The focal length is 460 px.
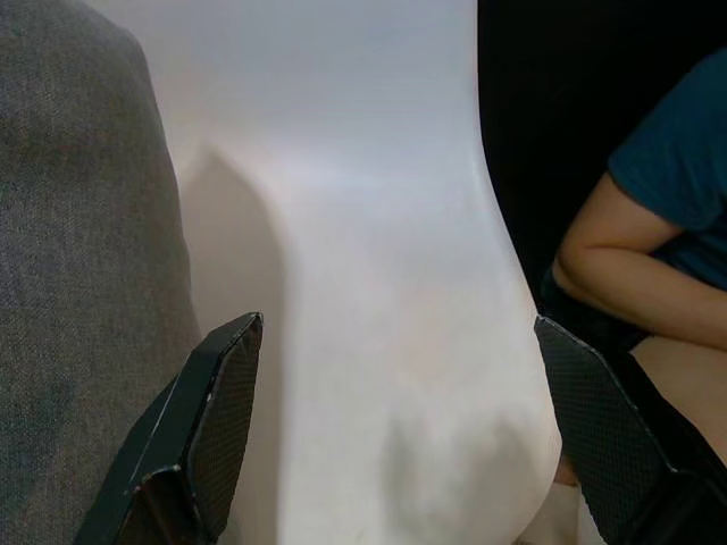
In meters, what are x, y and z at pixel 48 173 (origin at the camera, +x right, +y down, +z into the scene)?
(-0.105, -0.031, 0.152)

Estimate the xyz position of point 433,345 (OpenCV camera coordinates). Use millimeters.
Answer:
(57, 64, 375)

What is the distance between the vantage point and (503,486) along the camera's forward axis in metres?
0.306

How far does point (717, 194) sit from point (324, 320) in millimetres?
353

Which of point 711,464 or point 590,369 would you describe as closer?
point 711,464

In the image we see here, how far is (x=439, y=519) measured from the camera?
0.957ft

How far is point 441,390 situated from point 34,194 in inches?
11.43

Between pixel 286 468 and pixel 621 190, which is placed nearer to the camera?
pixel 286 468

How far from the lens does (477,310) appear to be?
1.276 feet

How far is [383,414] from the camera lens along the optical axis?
33.7 centimetres

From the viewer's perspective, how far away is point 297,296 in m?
0.391

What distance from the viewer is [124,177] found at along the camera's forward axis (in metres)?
0.188

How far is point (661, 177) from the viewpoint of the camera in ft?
1.362

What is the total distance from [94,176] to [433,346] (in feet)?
0.905

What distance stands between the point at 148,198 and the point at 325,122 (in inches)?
9.81

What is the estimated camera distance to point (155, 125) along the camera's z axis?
0.228m

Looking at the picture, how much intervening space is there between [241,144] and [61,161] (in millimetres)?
279

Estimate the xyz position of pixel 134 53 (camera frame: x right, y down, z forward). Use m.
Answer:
(-0.115, -0.107, 0.228)

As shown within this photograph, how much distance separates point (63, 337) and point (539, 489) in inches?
11.76

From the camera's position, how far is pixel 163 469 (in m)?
0.065

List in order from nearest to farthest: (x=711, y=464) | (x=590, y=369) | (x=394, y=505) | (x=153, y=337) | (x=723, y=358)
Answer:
(x=711, y=464)
(x=590, y=369)
(x=153, y=337)
(x=394, y=505)
(x=723, y=358)

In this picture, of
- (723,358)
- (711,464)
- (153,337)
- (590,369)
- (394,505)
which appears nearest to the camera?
(711,464)

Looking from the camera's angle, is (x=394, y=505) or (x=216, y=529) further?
(x=394, y=505)
